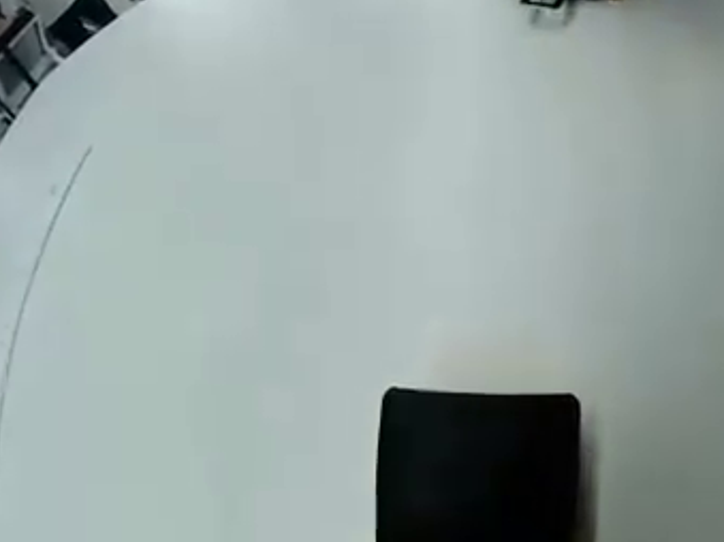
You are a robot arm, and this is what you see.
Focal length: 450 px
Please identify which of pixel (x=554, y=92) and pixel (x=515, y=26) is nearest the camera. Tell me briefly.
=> Pixel (x=554, y=92) is nearer.
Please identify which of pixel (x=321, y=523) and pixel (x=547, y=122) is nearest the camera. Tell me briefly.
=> Pixel (x=321, y=523) is nearer.
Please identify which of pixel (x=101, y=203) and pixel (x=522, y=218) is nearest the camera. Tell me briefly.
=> Pixel (x=522, y=218) is nearer.
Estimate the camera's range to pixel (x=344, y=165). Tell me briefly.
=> Its depth is about 194 mm.
